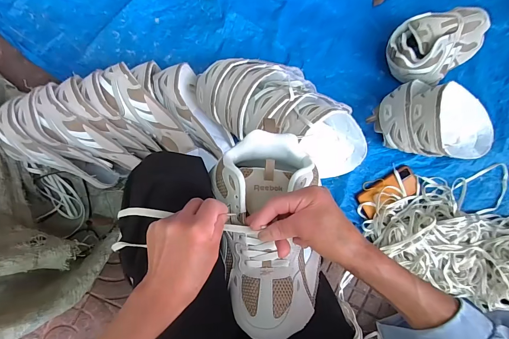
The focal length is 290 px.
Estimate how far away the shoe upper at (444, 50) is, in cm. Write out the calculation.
Opposite edges: (385, 47), (489, 28)
Actual size ~ 25.9 cm
Size in pixels = sqrt((489 - 385)**2 + (47 - 28)**2) = 106 px
Distance = focal length * actual size / size in pixels = 290 * 25.9 / 106 = 70.9 cm
